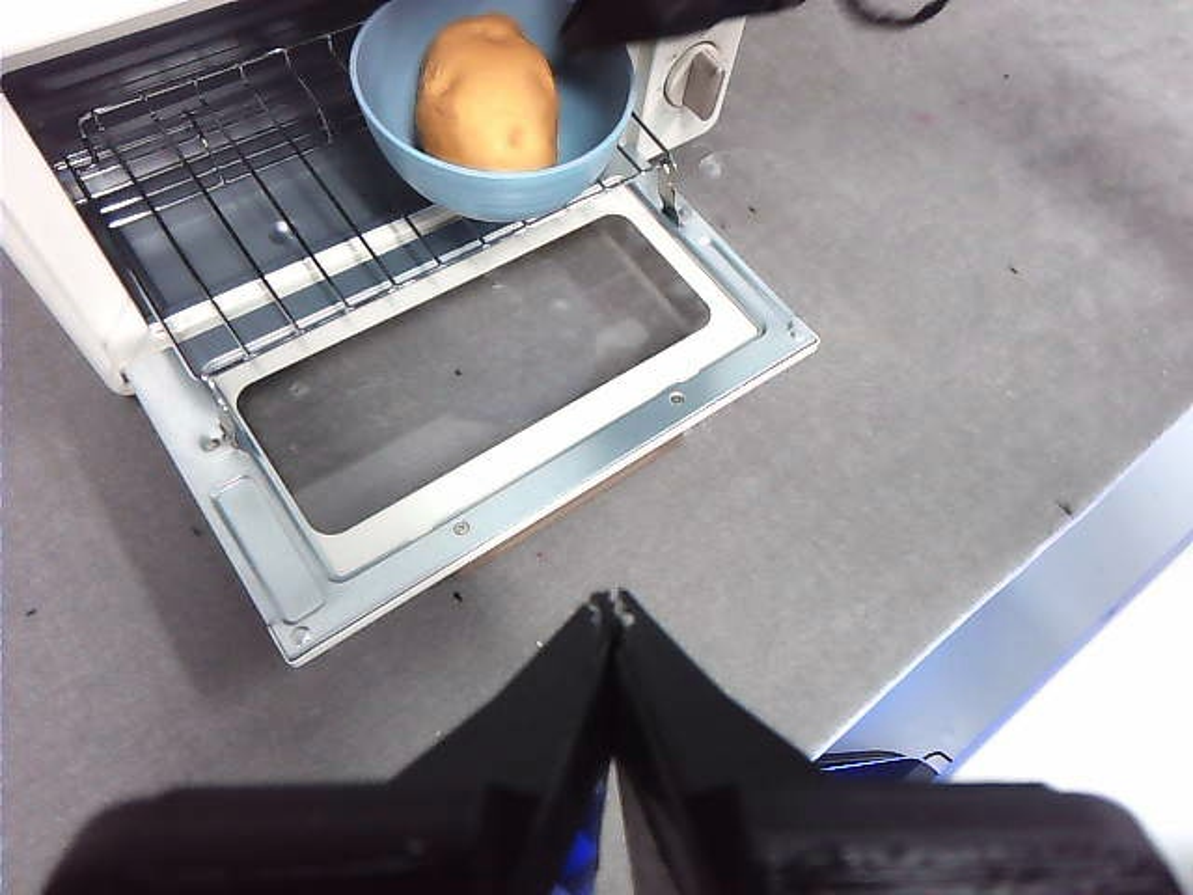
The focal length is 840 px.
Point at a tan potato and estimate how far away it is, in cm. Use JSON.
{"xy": [487, 112], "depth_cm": 36.0}
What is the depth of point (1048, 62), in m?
0.63
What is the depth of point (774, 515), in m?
0.43
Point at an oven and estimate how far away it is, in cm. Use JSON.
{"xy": [383, 381], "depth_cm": 44.3}
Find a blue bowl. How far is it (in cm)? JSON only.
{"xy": [593, 82], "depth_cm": 40.9}
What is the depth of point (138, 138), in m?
0.45
